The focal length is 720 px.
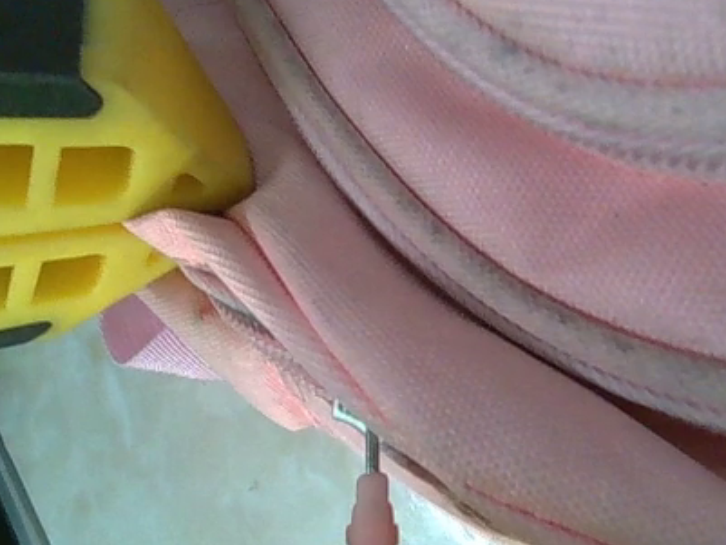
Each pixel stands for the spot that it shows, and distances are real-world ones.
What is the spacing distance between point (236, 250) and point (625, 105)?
0.173ft

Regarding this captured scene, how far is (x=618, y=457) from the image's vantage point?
7.7 cm

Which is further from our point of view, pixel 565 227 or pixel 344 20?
pixel 344 20

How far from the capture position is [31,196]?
88 mm

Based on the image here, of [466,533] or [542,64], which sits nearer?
[542,64]

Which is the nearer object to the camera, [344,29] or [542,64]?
[542,64]

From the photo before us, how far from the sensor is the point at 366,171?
0.332 feet

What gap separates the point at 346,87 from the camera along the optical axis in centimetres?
10.4

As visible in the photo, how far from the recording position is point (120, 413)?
0.739 feet

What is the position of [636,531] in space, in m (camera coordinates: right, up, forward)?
(0.029, -0.028, 0.074)

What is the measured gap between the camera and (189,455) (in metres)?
0.21

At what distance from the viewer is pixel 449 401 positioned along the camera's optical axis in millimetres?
83

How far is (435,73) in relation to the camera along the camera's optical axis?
95 millimetres

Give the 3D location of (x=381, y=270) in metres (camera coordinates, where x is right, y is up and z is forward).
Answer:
(0.002, 0.000, 0.098)

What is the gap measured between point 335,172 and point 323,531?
10.7cm

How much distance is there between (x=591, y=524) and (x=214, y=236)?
61 millimetres

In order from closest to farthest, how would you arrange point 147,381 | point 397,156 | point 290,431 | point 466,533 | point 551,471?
point 551,471 < point 397,156 < point 466,533 < point 290,431 < point 147,381

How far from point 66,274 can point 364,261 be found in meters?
0.05

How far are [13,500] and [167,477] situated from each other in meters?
0.08

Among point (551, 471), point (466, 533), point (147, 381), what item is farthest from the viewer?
point (147, 381)

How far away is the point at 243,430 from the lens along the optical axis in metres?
0.20

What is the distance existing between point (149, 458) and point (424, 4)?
0.17 m

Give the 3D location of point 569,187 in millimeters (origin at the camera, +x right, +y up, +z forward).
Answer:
(24, 10, 84)
